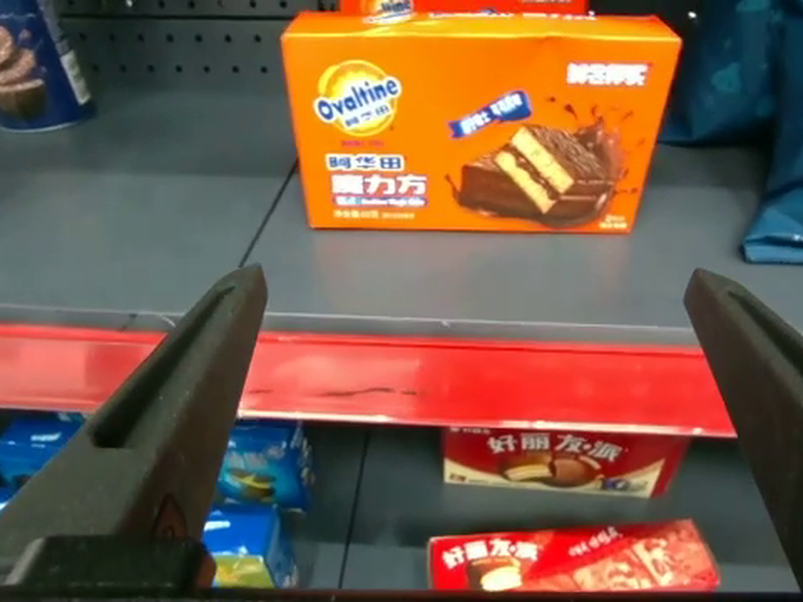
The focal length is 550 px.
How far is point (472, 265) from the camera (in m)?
0.288
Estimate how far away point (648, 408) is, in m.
0.258
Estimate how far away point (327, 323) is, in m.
0.255
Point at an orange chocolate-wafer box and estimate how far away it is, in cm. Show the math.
Position in the image: (477, 122)
Edges: (294, 118), (658, 124)
Size in pixels = √((658 - 294)² + (124 - 118)²) = 364 px
Physical size ≈ 18.3 cm
Distance = focal length × physical size / size in pixels = 550 × 18.3 / 364 = 27.7 cm
